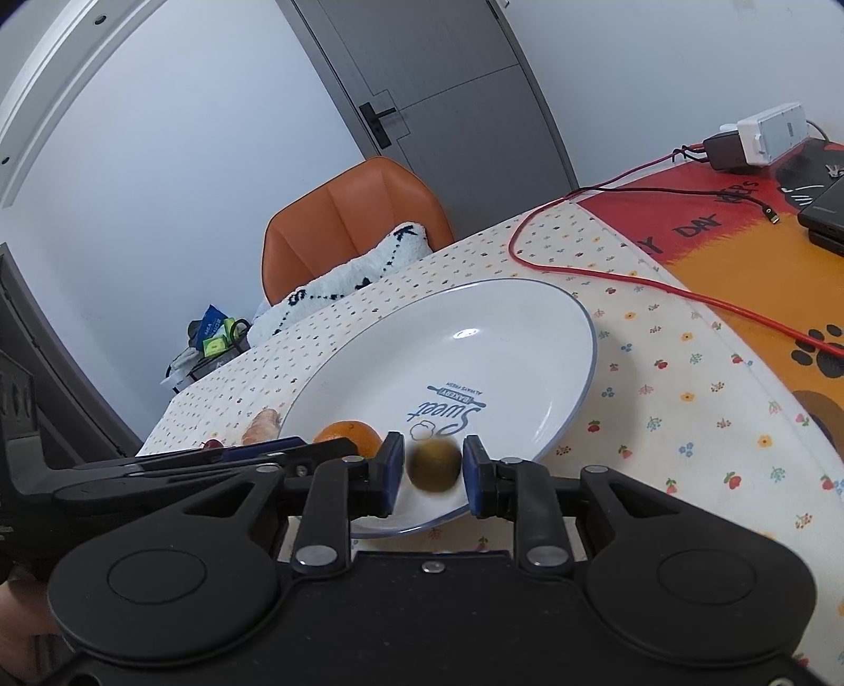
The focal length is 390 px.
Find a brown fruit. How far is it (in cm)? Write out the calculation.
Pixel: (432, 463)
Opposite edges: (433, 438), (433, 492)
Size in pixels = 492 - 438 = 54 px
Physical size: about 1.8 cm
Distance = focal length * physical size / size in pixels = 390 * 1.8 / 54 = 13.0 cm
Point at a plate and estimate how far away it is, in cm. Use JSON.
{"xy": [496, 360], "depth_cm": 26.1}
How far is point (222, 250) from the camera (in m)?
1.86
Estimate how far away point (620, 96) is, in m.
0.93
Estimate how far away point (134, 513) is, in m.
0.09
